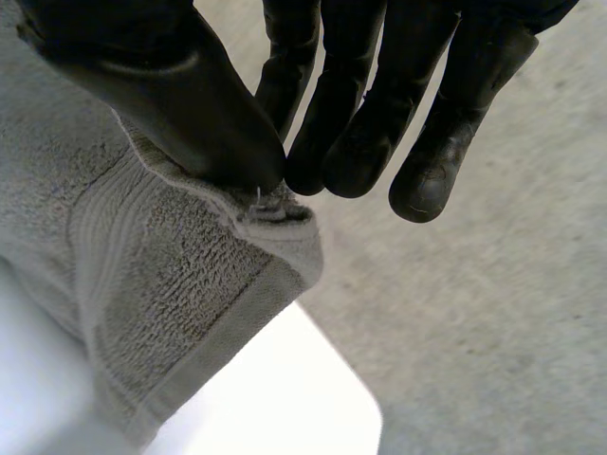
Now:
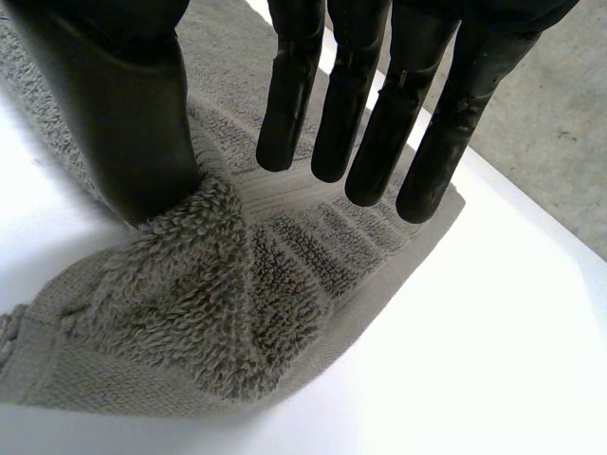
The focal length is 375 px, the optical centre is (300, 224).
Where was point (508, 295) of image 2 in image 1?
out of view
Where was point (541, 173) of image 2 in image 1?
[331, 314]
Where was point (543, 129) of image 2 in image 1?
[334, 279]
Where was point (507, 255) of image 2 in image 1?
[216, 426]
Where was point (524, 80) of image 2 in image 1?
[322, 236]
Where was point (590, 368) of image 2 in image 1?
out of view
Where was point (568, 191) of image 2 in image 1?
[350, 333]
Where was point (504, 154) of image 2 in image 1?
[305, 292]
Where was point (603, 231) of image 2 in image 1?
[373, 370]
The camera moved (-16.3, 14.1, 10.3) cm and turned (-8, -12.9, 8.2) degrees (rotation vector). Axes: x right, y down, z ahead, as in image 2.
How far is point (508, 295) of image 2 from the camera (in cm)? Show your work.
Same point in image 1: out of view, so can't triangulate
Depth ≈ 28.8 cm
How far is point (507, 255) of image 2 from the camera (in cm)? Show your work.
Same point in image 1: (216, 426)
Lens distortion: small
Without the rotation = (216, 426) rotated by (8, 12.9, -8.2) degrees = (328, 363)
Shift in x = 328 - 507 = -179 px
Pixels from centre = 328 - 300 = 28 px
Depth = (focal length * move right - pixels from centre * move ahead) / shift = (375 * (-16.3) - 28 * 10.3) / (-179) = (-6112.5 - 288.4) / (-179) = -6400.9 / (-179) = 35.8 cm
